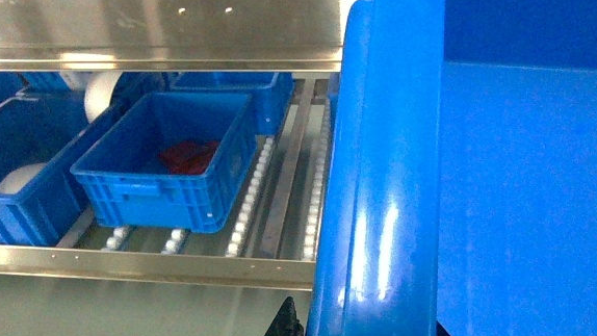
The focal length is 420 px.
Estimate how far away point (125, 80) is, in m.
1.193
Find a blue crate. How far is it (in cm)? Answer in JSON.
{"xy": [132, 190], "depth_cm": 88.9}
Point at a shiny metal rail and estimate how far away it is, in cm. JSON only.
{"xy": [243, 27], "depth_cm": 52.9}
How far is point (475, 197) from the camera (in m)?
0.244
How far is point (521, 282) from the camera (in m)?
0.230
